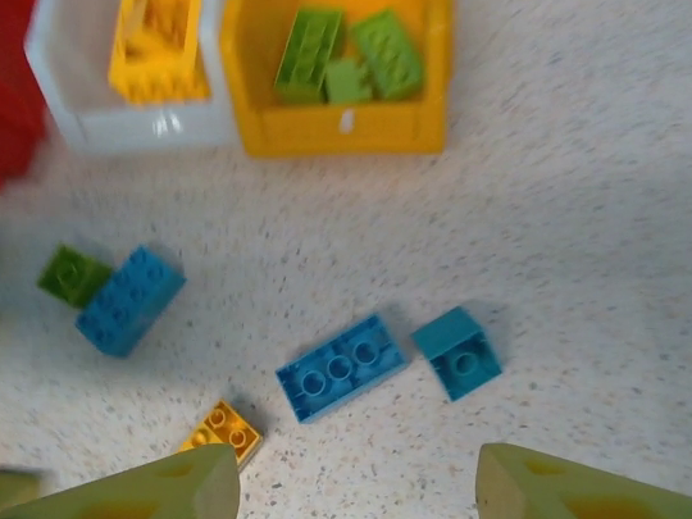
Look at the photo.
The spot at (100, 80) closer than the spot at (156, 465)? Reply YES or NO.
NO

dist the long blue brick near (341, 367) to the spot at (504, 413)? No need to be exact.
0.09 m

Let me check the distance from the spot at (100, 80) to the spot at (164, 494). No need to be exact.
0.35 m

What's the depth of the long blue brick near (341, 367) in this frame? No need to be exact.
0.27 m

distance from camera to the spot at (435, 345)? No need to be exact.
0.25 m

From the camera, how far is the spot at (209, 470)? No need to be exact.
0.08 m

So is the spot at (504, 413) further from the camera than 0.1 m, would you say? Reply YES or NO.
YES

